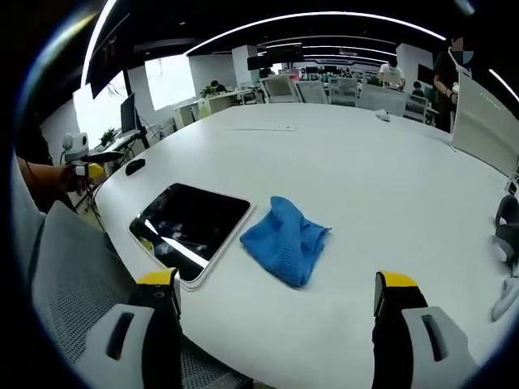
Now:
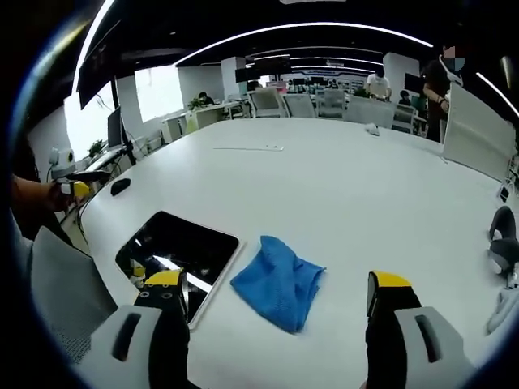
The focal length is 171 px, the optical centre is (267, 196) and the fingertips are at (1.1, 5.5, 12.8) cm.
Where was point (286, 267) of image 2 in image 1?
[293, 226]
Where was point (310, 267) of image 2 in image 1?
[315, 227]
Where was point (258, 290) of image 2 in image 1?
[265, 246]
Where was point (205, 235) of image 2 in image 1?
[217, 202]
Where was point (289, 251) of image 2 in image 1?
[296, 212]
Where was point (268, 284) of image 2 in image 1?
[275, 240]
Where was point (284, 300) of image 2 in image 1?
[290, 256]
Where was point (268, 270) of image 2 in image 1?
[276, 228]
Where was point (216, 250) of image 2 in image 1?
[228, 212]
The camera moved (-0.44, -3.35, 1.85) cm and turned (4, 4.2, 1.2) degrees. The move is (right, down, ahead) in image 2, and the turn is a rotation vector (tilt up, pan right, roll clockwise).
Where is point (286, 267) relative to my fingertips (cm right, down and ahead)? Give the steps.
Same point in image 1: (293, 226)
Lens distortion: too large to triangulate
Estimated depth ≈ 18.3 cm
Right of the camera ≈ 2.1 cm
Down from the camera ≈ 8.1 cm
From the fingertips = (right, down, depth) − fingertips = (2.1, 8.1, 18.3) − (1.1, 5.5, 12.8) = (1.0, 2.6, 5.5) cm
If I closed now, would that point be between the fingertips? no
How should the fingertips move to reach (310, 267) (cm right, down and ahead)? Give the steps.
Same point in image 1: (315, 227)
Lens distortion: too large to triangulate
Estimated depth ≈ 19.3 cm
Right of the camera ≈ 5.2 cm
Down from the camera ≈ 8.8 cm
From the fingertips = (right, down, depth) − fingertips = (5.2, 8.8, 19.3) − (1.1, 5.5, 12.8) = (4.1, 3.3, 6.5) cm
If I closed now, would that point be between the fingertips? no
